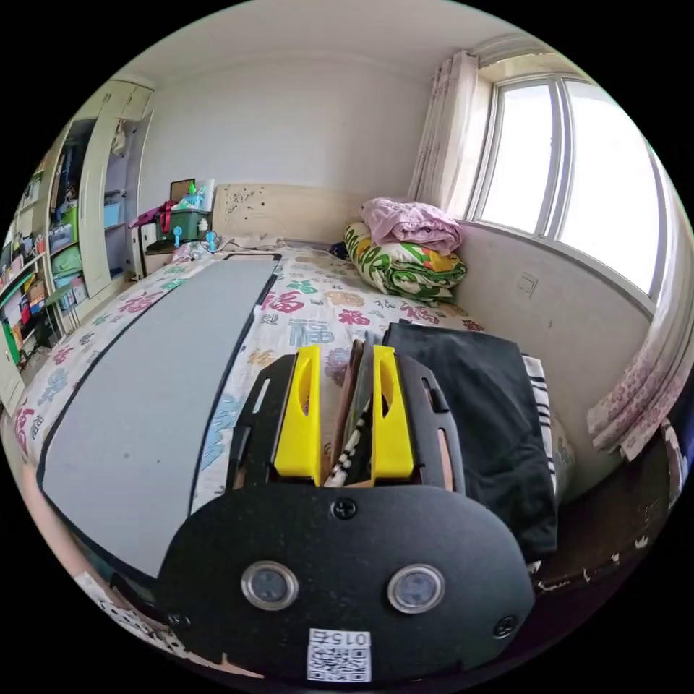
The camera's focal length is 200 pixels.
Operator: depth of pixel (367, 282)
(Unit: cm) Number only.
Robot: 131.8
Operator: distance camera pixel (261, 325)
(Unit: cm) Number only.
Robot: 66.8
Operator: How far away does pixel (263, 258) sit from the point where this was shot? (Unit: cm) Number only.
Robot: 144.0
Operator: Find the distance between pixel (261, 325) and pixel (367, 282). (Unit: cm) Number only.
Robot: 86.7
